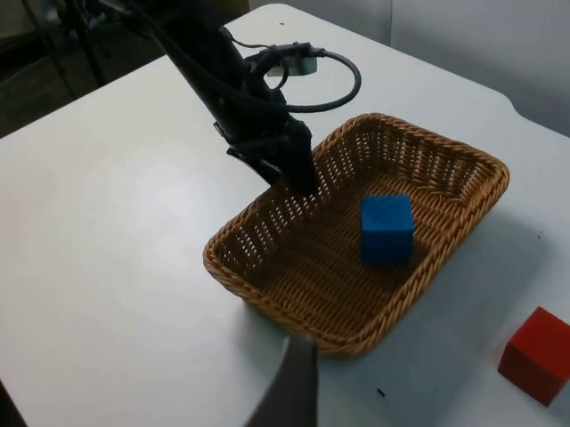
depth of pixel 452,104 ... 761 mm
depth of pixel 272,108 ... 484 mm
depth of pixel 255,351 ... 521 mm
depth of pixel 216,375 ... 508 mm
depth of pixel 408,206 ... 543 mm
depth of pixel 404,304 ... 463 mm
